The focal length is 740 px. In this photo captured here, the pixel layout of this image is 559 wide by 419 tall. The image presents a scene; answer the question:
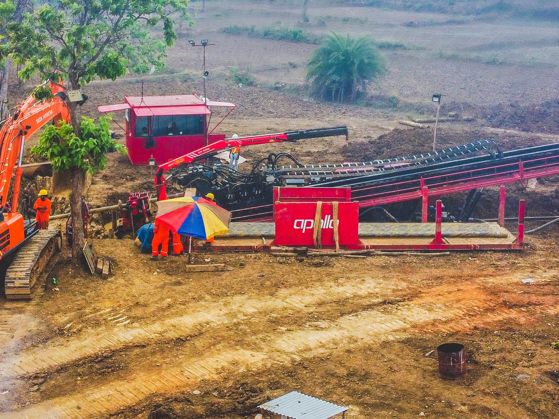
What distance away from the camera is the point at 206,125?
67.9ft

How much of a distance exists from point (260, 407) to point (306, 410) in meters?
0.51

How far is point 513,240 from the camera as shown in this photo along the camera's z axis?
1626cm

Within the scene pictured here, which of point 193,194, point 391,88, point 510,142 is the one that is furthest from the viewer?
point 391,88

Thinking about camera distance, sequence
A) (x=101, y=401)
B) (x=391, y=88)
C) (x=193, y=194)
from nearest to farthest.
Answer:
(x=101, y=401)
(x=193, y=194)
(x=391, y=88)

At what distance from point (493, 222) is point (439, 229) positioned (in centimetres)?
278

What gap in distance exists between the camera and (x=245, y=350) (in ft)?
36.8

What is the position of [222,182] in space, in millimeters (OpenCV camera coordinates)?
(-1337, -628, 17360)

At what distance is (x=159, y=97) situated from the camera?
22.5m

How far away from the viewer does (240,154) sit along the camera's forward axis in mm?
22908

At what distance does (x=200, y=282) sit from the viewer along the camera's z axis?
45.4 feet

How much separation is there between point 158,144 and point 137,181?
134cm

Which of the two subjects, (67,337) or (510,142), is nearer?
(67,337)

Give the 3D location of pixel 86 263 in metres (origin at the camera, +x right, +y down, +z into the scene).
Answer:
(-3.70, 1.04, 14.17)

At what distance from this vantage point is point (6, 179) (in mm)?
13577

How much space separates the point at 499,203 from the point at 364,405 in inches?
370

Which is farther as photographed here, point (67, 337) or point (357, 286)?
point (357, 286)

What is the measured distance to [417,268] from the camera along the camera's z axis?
14.9 metres

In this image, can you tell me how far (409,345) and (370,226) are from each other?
5621 millimetres

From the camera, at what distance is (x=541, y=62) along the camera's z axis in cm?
4273

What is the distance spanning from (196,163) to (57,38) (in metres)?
5.76

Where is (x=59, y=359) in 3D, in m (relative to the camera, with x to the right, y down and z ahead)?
(-3.19, 2.17, 10.82)

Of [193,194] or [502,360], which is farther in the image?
[193,194]
